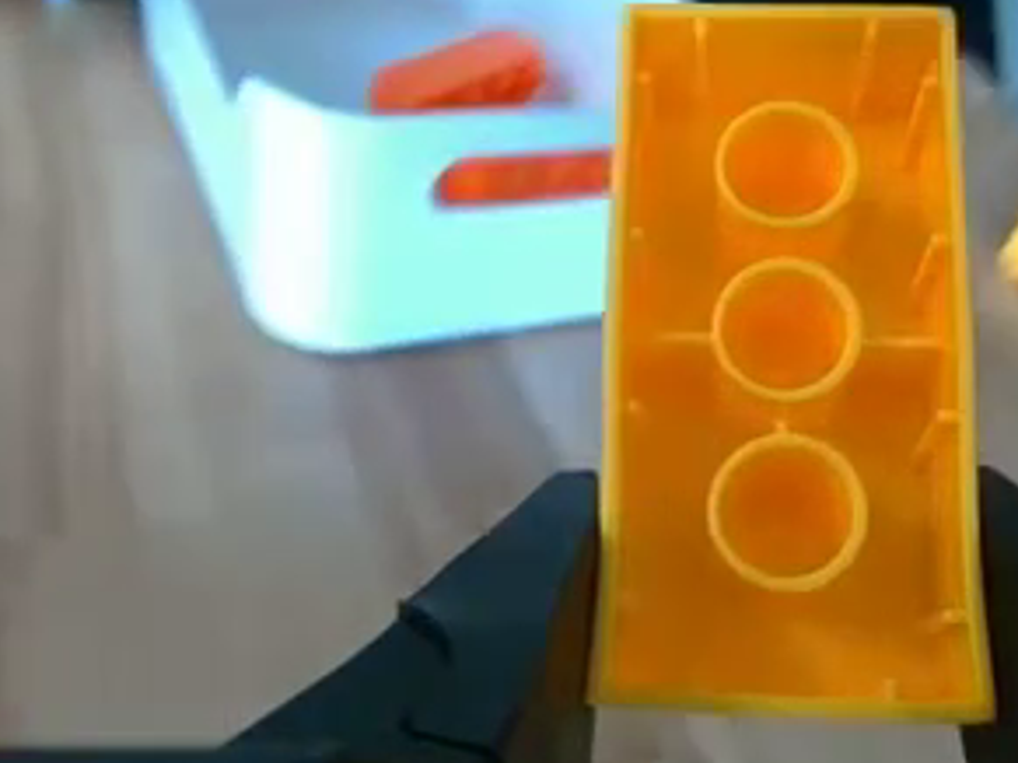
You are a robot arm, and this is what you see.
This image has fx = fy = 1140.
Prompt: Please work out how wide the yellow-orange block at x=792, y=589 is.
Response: ~3.1 cm

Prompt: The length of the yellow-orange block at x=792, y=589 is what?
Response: ~6.4 cm

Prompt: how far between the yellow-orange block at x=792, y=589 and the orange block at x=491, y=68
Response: ~31.0 cm

